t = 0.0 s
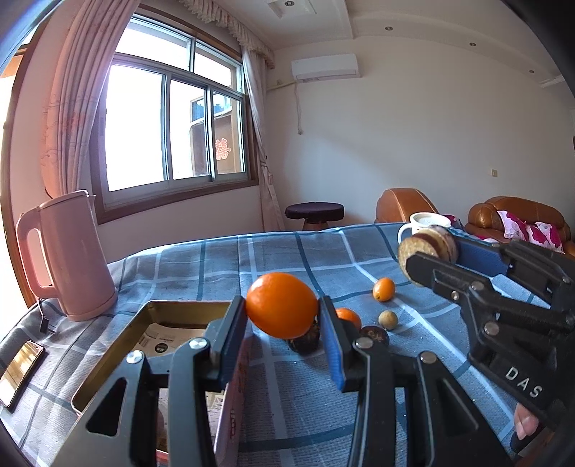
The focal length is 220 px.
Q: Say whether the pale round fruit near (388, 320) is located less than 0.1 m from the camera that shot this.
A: No
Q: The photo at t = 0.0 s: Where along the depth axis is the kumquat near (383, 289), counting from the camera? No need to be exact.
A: 0.3 m
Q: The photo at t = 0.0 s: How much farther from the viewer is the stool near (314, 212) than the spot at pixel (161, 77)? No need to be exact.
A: 1.0 m
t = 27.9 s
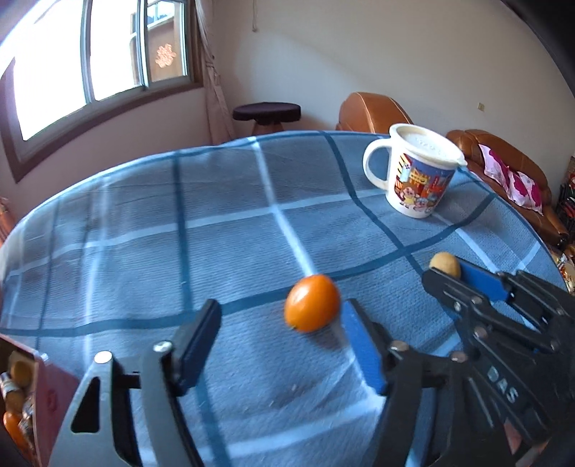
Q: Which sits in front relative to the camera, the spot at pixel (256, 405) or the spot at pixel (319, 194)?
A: The spot at pixel (256, 405)
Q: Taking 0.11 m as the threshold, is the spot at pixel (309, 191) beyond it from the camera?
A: Yes
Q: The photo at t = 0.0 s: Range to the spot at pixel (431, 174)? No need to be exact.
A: 2.0 m
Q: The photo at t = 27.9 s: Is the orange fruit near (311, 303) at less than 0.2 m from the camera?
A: Yes
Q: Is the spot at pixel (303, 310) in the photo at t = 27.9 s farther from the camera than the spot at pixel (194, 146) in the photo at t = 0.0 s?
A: No
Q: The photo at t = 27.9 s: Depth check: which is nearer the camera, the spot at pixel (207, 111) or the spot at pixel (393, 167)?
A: The spot at pixel (393, 167)
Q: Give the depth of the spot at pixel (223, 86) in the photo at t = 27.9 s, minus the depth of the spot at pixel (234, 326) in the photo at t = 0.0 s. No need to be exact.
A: 1.7 m
